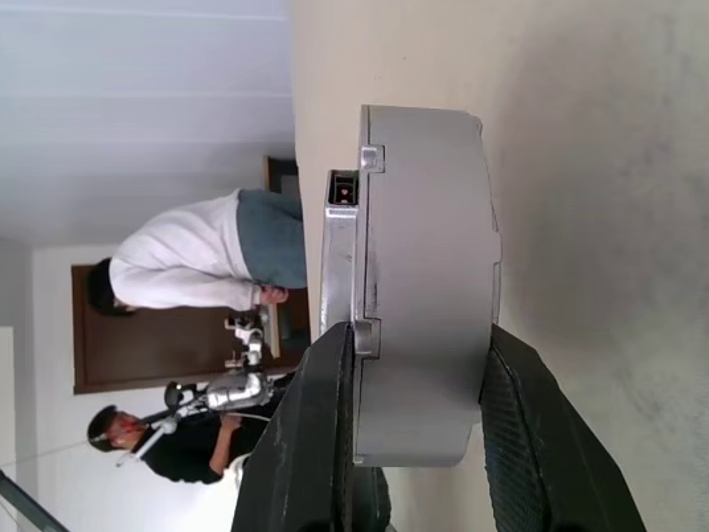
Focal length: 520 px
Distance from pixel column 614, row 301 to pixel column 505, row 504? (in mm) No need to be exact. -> 62
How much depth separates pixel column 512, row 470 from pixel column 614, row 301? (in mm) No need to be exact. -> 44
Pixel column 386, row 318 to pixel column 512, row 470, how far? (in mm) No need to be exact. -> 30
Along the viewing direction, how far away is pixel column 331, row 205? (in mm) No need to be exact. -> 101
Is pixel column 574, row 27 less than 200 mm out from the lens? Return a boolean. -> true
